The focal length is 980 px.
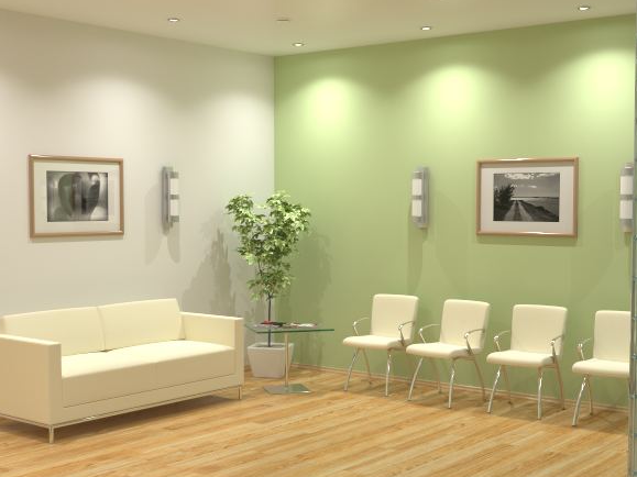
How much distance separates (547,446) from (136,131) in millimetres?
4675

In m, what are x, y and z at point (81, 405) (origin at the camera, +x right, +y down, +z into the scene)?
(-1.79, 1.27, 7.41)

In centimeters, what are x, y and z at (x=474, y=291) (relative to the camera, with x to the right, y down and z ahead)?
(146, 50, 910)

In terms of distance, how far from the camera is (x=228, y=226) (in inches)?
398

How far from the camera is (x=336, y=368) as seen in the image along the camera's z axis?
1016 cm

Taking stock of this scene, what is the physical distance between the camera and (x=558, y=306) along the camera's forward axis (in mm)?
8574

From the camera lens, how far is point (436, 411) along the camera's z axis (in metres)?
8.28

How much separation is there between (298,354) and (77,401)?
11.5ft

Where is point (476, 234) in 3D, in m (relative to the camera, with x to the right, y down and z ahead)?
(1.47, -0.04, 9.04)

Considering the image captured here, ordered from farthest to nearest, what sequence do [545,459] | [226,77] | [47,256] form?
[226,77] → [47,256] → [545,459]

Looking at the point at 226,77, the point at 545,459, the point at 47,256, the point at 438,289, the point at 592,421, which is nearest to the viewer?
the point at 545,459

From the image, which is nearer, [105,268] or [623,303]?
[623,303]

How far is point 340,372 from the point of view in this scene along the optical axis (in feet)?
33.2

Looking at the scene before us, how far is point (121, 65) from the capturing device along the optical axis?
29.4ft

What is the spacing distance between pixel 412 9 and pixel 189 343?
11.4ft

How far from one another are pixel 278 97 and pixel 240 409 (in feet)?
12.2

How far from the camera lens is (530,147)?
8.70 metres

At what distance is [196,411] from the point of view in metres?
8.30

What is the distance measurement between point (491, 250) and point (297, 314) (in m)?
2.46

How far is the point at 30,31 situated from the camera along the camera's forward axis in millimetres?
8217

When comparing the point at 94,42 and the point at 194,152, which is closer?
the point at 94,42

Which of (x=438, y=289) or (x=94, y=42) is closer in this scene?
(x=94, y=42)

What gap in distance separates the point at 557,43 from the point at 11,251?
498cm
